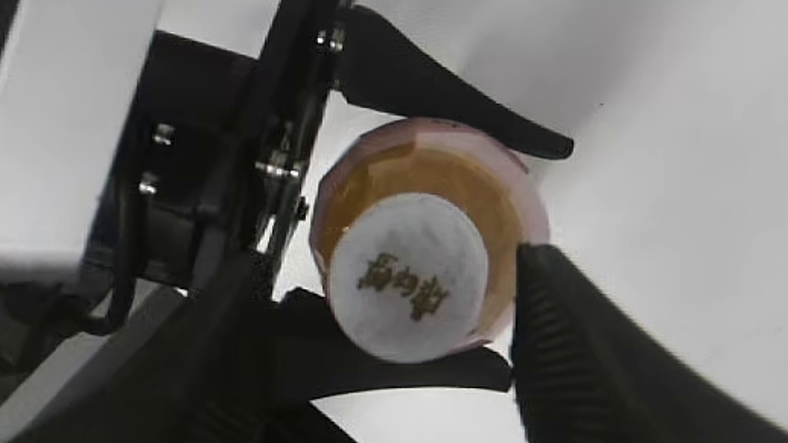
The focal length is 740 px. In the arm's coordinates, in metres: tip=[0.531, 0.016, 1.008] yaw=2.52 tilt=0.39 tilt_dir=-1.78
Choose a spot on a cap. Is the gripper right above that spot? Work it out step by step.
Cap: pixel (411, 276)
Spot straight below the gripper: (405, 282)
Gap right in the image ≈ 0.002 m
Gap up in the image ≈ 0.001 m
Image right, in the arm's axes = (cos(yaw), sin(yaw)) = (cos(2.52), sin(2.52)) = (-0.813, 0.582)
Image up, in the arm's axes = (-sin(yaw), cos(yaw)) = (-0.582, -0.813)
Move = gap right × image right + gap up × image up = 0.002 × (-0.813, 0.582) + 0.001 × (-0.582, -0.813) = (-0.002, 0.000) m
New position = tip + move = (0.531, 0.016) + (-0.002, 0.000) = (0.529, 0.016) m
Length of the move = √((-0.002)² + 0.000²) = 0.002 m
Lined up (within 0.02 m)? 0.002 < 0.02, so yes
